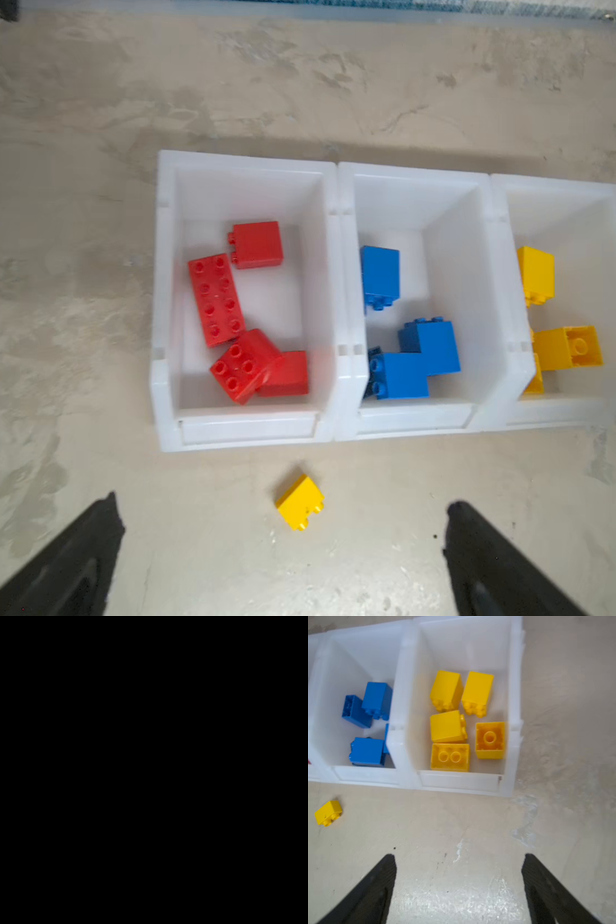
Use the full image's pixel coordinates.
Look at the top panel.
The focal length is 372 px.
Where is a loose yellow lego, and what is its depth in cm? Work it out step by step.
Location: (299, 502)
Edge pixels: (286, 521), (317, 488)
Apparent span = √((317 - 286)² + (521 - 488)²) = 45 px
Real span ≈ 3.1 cm
Depth = focal length · real span / apparent span = 372 · 3.1 / 45 = 25.6 cm
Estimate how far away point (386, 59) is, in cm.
39.3
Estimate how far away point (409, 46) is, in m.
0.40
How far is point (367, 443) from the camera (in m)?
0.30
